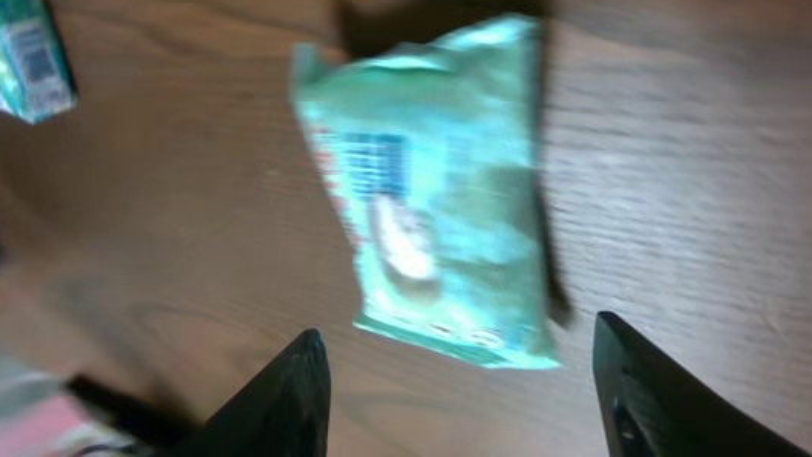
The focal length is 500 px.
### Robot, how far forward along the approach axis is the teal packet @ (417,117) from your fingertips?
Looks like 5.6 cm.

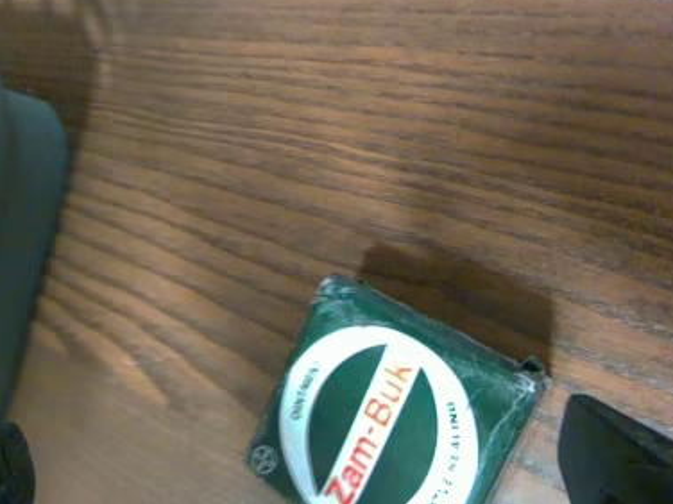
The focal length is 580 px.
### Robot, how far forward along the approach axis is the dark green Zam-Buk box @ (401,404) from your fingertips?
Looks like 4.6 cm.

